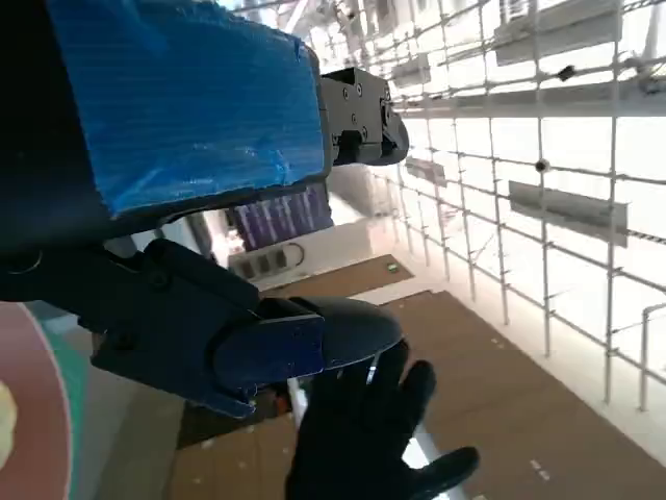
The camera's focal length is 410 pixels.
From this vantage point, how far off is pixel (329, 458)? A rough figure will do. 28cm
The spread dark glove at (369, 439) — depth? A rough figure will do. 29cm
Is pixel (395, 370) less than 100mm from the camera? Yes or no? no
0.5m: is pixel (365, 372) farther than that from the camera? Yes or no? no
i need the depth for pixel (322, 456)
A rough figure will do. 28cm
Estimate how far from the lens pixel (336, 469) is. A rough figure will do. 28cm
